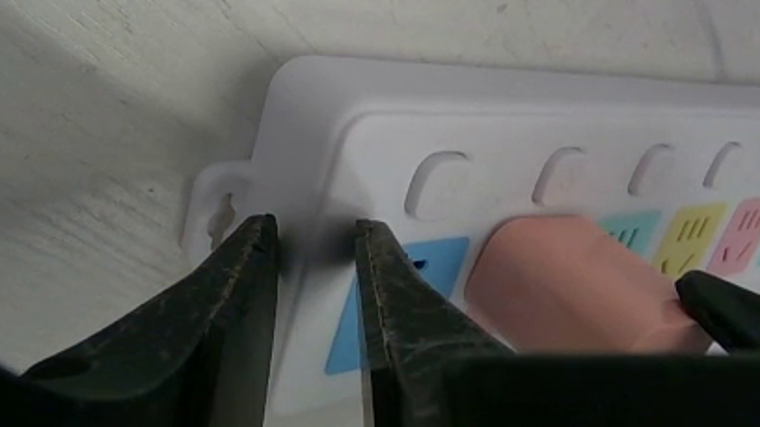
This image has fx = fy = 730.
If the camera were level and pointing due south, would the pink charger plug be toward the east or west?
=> west
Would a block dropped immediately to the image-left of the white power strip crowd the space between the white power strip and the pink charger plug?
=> yes
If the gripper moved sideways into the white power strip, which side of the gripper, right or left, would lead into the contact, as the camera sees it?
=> right
